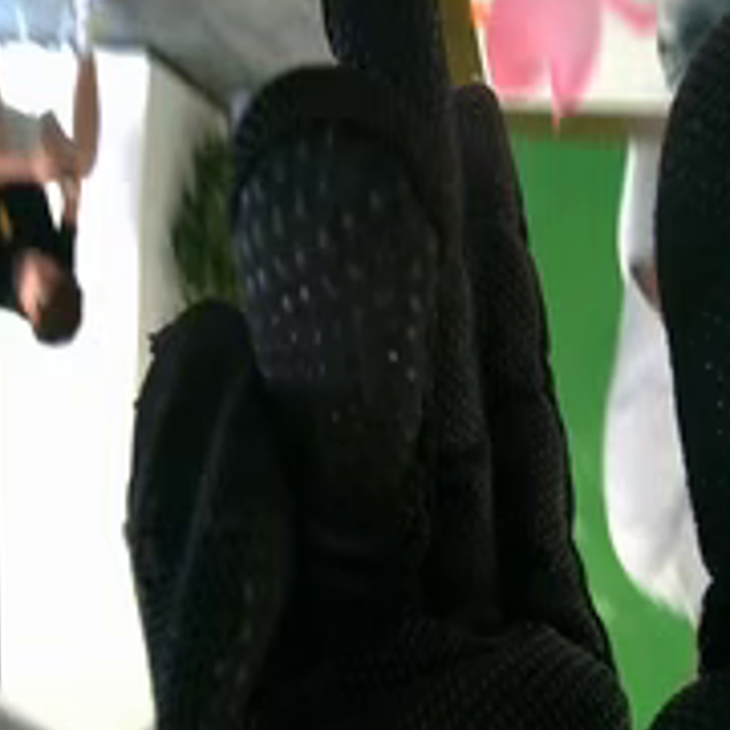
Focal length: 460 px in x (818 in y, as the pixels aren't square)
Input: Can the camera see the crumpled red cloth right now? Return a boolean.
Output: false
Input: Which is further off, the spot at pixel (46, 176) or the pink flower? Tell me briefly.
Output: The spot at pixel (46, 176).
